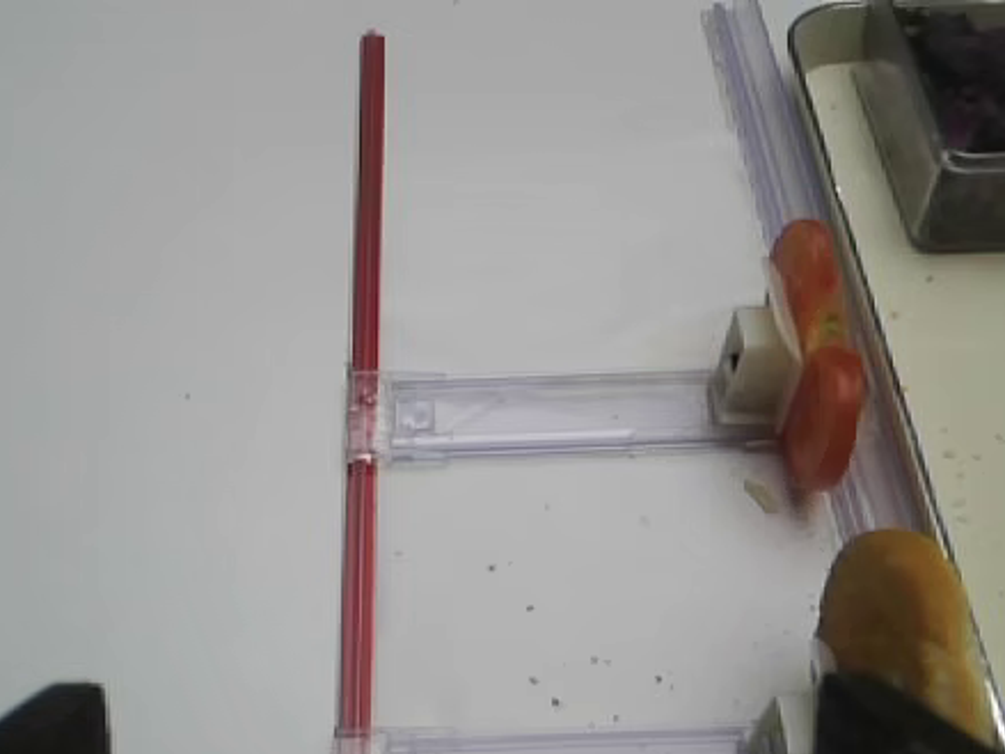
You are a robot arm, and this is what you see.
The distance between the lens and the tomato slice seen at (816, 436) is 0.348 meters.
